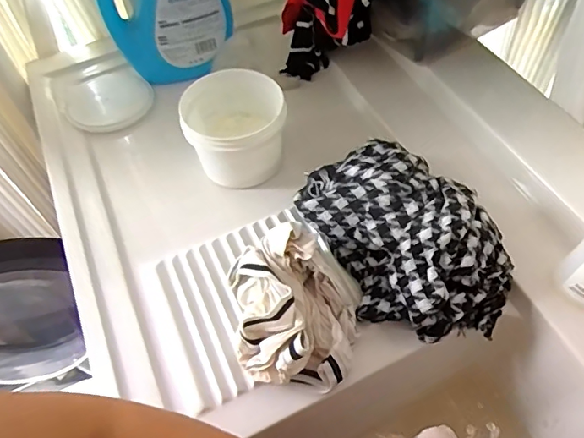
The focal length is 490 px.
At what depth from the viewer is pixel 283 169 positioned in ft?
2.151

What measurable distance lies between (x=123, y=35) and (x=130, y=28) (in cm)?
2.2

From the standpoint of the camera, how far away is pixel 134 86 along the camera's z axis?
0.791 meters

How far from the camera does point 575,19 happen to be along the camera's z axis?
0.498m

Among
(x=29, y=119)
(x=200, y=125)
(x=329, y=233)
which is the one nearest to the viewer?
(x=329, y=233)

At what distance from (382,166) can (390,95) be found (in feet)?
0.714

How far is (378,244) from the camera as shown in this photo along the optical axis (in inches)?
19.83

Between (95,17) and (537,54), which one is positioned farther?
(95,17)

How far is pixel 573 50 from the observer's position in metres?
0.523

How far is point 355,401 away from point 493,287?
10.05 inches

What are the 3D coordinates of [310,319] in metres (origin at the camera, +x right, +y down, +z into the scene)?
(0.019, 0.098, 0.484)

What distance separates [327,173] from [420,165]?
10.6 cm

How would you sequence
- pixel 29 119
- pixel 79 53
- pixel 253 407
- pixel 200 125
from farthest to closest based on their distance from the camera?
1. pixel 79 53
2. pixel 29 119
3. pixel 200 125
4. pixel 253 407

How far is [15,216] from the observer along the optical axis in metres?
0.929

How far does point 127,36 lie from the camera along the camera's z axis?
0.796m

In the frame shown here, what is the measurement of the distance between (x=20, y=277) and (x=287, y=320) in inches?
30.19

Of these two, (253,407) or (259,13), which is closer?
(253,407)

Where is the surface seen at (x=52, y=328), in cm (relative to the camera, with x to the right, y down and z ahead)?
(-51.0, 23.4, 108.4)

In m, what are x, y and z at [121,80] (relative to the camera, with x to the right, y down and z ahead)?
(-0.274, -0.222, 0.809)

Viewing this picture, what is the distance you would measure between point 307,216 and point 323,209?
0.95 inches

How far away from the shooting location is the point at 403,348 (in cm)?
50.0

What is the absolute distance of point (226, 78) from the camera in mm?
613

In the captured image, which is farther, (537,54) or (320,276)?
(537,54)
